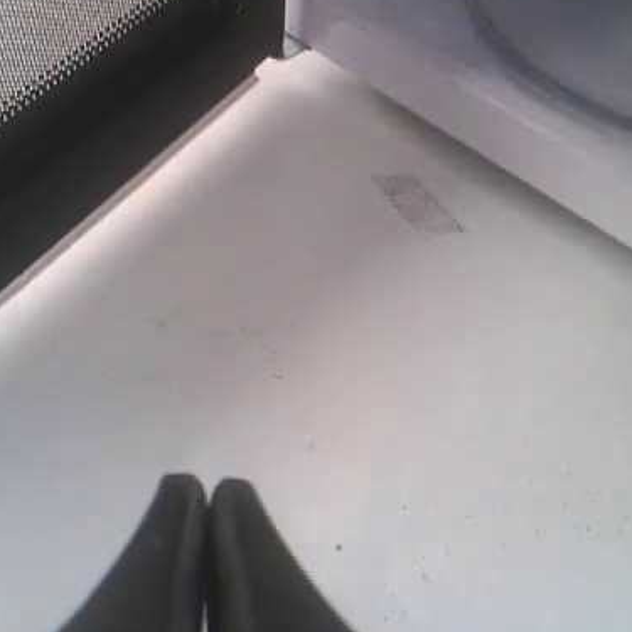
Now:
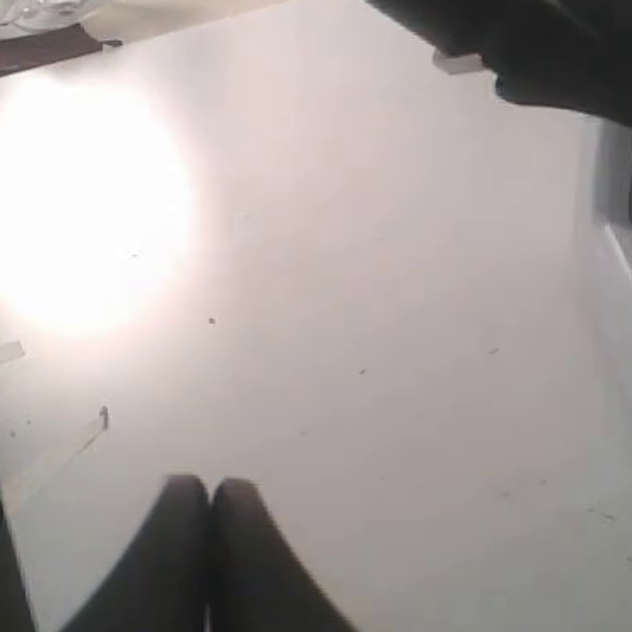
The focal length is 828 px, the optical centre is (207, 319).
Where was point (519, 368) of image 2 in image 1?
[168, 200]
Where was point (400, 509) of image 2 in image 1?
[43, 381]
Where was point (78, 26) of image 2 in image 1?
out of view
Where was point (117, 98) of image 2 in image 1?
out of view
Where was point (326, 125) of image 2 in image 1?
out of view
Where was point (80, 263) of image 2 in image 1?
out of view
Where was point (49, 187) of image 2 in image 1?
out of view
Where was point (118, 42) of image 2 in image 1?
out of view
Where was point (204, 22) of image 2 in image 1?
out of view
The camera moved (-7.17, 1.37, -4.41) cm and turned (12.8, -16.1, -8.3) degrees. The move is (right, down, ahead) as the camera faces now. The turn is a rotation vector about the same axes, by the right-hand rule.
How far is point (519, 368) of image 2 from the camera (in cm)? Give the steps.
Match in image 1: (168, 200)
Lens distortion: small
With the camera's turn undone = (168, 200) rotated by (-12.8, 16.1, 8.3) degrees = (408, 399)
Disparity in x = 408 - 519 = -111 px
Pixels from centre = 408 - 207 = 201 px
Depth = (focal length * move right - pixels from centre * move ahead) / disparity = (828 * (-7.17) - 201 * (-4.41)) / (-111) = (-5936.76 - (-886.41)) / (-111) = -5050.35 / (-111) = 45.5 cm
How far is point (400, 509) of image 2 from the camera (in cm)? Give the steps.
Match in image 1: (43, 381)
Lens distortion: small
With the camera's turn undone = (43, 381) rotated by (-12.8, 16.1, 8.3) degrees = (255, 563)
Disparity in x = 255 - 400 = -145 px
Pixels from centre = 255 - 207 = 48 px
Depth = (focal length * move right - pixels from centre * move ahead) / disparity = (828 * (-7.17) - 48 * (-4.41)) / (-145) = (-5936.76 - (-211.68)) / (-145) = -5725.08 / (-145) = 39.5 cm
